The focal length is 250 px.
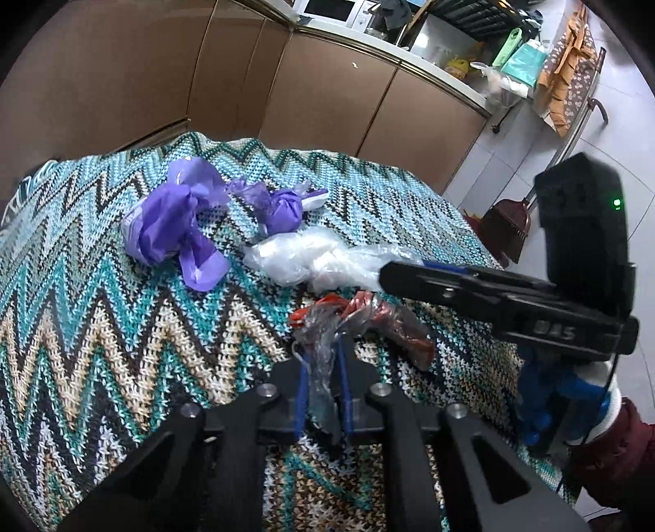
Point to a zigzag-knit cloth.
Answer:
(102, 327)

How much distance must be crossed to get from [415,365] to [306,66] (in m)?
1.07

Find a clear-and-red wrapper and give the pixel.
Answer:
(360,319)

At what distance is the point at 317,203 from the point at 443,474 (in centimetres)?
19.5

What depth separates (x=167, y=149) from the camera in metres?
0.20

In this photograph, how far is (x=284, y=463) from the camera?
0.09m

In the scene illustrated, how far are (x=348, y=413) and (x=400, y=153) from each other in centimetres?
111.0

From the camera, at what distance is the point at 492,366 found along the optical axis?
16.7 centimetres

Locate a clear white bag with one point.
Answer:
(310, 257)

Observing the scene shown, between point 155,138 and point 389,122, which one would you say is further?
point 389,122

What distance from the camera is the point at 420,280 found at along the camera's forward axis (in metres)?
0.12

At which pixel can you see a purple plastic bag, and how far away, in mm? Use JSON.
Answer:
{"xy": [176, 223], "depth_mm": 109}

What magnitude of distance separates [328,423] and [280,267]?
81 millimetres

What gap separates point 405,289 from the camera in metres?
0.13

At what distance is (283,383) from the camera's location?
0.275 feet

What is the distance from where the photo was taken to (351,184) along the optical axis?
278 mm

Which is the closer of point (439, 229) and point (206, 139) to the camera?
point (206, 139)

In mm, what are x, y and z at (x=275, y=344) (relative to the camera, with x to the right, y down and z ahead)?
(-25, 36, 125)

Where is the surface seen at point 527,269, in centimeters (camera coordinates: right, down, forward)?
(67.3, -1.8, 63.4)

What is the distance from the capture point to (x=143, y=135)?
29.9 cm

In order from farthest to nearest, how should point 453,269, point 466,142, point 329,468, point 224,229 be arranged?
point 466,142, point 224,229, point 453,269, point 329,468
